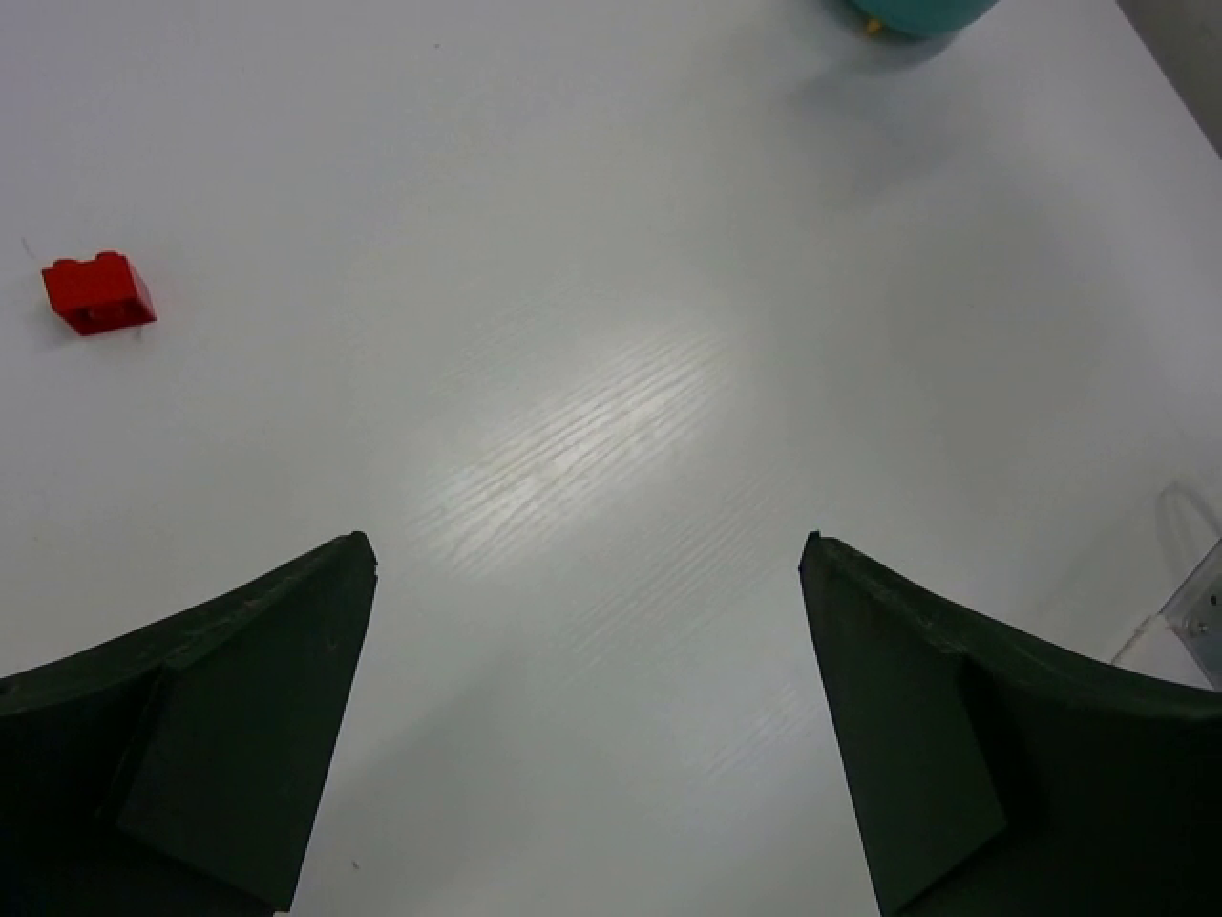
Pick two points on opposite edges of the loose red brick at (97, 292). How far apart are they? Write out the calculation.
Real size: about 3.3 cm
Edges: (90, 258), (107, 331)
Size in pixels = sqrt((107 - 90)^2 + (331 - 258)^2) = 75 px
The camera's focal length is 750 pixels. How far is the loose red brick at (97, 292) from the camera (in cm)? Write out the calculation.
Distance = focal length * real size / size in pixels = 750 * 3.3 / 75 = 33.0 cm
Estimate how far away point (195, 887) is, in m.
0.088
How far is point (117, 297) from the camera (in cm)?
31.0
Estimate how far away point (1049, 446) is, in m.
0.489
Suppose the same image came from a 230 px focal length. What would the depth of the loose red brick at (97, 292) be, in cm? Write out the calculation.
Distance = focal length * real size / size in pixels = 230 * 3.3 / 75 = 10.1 cm
